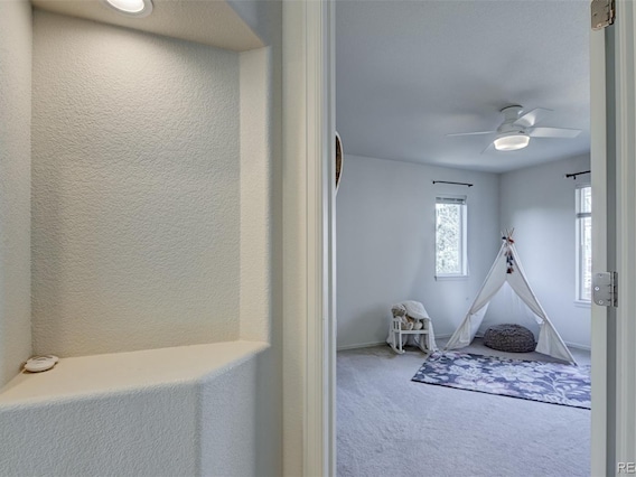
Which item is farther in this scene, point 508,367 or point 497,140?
point 508,367

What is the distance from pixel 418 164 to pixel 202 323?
15.5 feet

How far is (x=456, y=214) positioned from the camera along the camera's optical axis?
5608 mm

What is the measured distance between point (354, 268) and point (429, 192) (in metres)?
1.75

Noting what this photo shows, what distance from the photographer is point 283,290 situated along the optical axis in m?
1.17

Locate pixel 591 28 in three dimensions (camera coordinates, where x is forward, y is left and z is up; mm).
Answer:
(972, -793, 607)

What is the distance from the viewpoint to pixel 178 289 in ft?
3.66

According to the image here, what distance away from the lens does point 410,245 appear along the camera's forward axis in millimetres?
5159

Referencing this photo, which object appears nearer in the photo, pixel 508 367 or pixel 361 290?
pixel 508 367

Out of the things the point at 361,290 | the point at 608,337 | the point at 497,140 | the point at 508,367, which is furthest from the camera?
the point at 361,290

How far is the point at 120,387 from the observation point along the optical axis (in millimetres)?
832

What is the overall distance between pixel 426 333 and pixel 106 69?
436 cm

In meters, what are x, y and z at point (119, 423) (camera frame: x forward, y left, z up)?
(0.83, 0.46, -0.43)

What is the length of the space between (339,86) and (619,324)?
2.42 m

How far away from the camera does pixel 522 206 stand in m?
5.40

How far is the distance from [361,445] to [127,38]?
8.14 ft

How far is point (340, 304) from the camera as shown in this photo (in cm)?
466

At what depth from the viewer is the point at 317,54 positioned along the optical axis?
1124 mm

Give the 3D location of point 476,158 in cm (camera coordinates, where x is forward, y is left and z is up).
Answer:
(482, -225, 113)

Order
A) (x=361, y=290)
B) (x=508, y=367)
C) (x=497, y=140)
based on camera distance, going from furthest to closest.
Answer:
1. (x=361, y=290)
2. (x=508, y=367)
3. (x=497, y=140)

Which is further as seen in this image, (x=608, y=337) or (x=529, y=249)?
(x=529, y=249)

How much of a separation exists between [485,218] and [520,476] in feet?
14.6

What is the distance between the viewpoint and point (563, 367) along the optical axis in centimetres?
379
